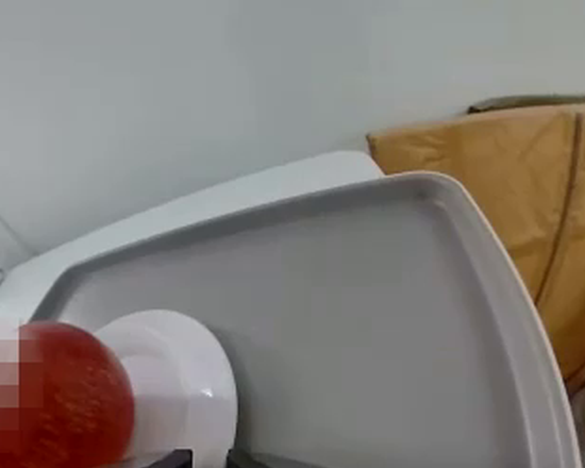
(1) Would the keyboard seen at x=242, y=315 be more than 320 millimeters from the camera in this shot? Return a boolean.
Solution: I can't answer that: there isn't a keyboard in the photo.
